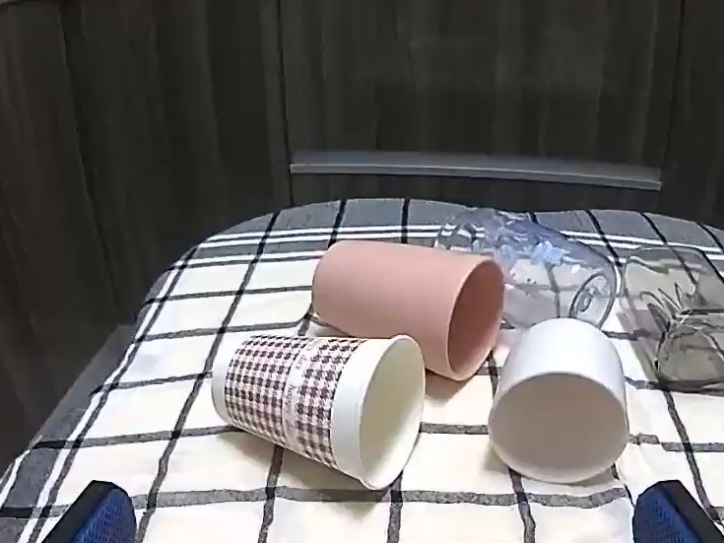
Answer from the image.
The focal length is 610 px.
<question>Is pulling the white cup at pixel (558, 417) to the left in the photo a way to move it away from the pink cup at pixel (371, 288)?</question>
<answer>No</answer>
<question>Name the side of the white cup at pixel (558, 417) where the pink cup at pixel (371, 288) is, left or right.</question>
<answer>Left</answer>
